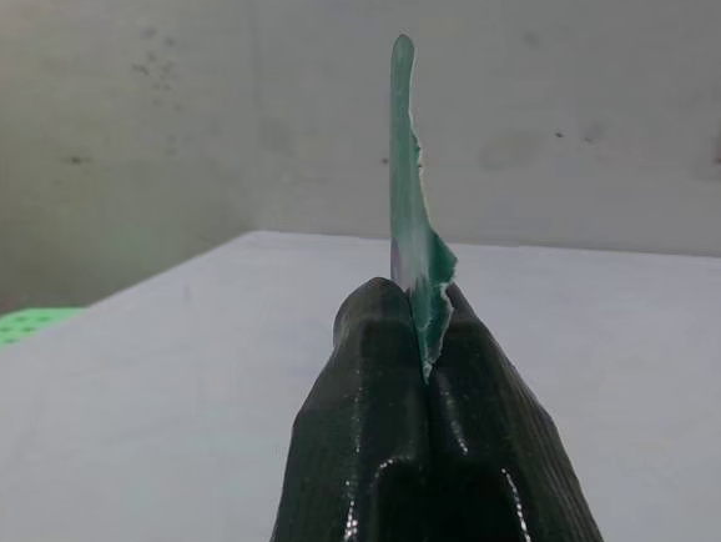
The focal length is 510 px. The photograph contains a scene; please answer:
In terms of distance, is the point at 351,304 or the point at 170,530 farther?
the point at 170,530

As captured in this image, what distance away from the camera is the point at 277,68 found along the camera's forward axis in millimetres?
795

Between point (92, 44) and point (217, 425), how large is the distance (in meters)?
0.788

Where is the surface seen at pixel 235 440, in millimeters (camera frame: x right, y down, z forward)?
(-76, 103, 306)

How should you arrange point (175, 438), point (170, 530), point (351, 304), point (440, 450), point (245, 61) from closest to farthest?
point (440, 450) → point (351, 304) → point (170, 530) → point (175, 438) → point (245, 61)

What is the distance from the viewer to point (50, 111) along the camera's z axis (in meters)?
0.888

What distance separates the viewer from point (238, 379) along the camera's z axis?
1.230 feet

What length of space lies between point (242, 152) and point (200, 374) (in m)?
0.525

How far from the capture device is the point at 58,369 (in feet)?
1.293

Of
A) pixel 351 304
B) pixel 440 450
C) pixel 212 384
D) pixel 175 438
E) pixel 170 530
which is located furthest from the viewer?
pixel 212 384

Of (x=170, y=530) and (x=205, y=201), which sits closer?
(x=170, y=530)

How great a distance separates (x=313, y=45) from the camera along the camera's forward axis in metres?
0.787

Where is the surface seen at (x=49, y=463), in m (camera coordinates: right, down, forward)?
(-0.178, 0.110, 0.287)

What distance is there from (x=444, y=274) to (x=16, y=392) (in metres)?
0.400

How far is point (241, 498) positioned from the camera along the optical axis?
0.850 ft

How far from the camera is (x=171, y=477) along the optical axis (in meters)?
0.275

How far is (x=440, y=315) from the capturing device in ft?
0.227

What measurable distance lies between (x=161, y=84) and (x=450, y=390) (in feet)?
2.941

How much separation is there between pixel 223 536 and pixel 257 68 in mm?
726

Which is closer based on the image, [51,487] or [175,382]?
[51,487]

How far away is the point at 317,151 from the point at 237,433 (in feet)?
1.885

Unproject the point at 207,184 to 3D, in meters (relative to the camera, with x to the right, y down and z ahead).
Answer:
(-0.258, -0.147, 0.851)

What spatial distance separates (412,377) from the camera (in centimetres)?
6.5
